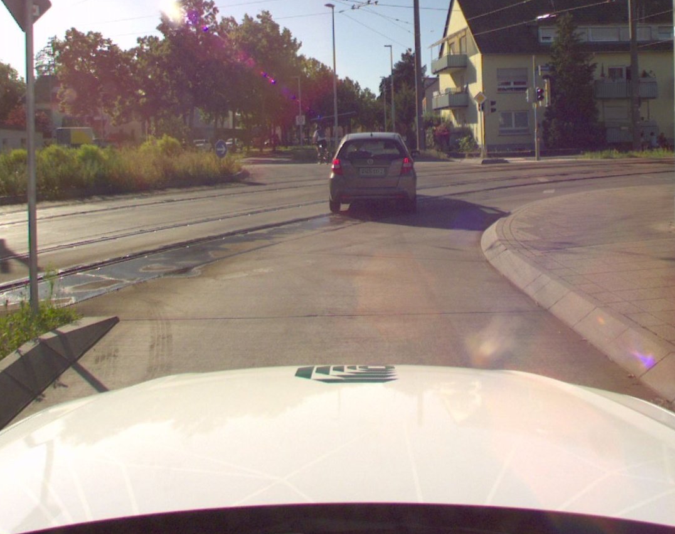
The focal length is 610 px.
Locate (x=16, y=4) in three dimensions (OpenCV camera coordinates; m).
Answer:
(-2.64, -2.10, 4.66)

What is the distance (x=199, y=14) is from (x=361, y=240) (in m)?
44.3

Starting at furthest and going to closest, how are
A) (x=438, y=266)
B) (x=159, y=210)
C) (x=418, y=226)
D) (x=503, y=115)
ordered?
(x=503, y=115), (x=159, y=210), (x=418, y=226), (x=438, y=266)

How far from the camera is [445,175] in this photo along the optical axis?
64.7 ft

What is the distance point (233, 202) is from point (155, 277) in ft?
22.8

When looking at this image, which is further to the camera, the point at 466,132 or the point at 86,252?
the point at 466,132

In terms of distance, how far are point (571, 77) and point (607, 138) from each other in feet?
14.2

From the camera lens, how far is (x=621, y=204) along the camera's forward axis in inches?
399

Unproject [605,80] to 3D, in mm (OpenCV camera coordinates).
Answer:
(17217, -11675, 37547)

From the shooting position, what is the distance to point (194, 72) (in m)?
44.2

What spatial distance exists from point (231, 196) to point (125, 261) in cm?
729

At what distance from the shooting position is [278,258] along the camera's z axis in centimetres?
778

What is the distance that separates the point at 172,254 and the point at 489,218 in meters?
5.57

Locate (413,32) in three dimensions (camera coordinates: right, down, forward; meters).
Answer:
(4.44, -13.26, 33.37)

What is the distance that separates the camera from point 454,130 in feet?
137

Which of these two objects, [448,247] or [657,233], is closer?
[657,233]

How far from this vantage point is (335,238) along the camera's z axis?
900 cm

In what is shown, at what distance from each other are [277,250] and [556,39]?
1282 inches

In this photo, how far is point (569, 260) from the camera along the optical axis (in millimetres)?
6515

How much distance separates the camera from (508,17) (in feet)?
131

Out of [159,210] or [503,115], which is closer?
[159,210]

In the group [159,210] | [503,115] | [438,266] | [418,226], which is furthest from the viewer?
[503,115]

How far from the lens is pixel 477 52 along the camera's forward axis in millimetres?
38498
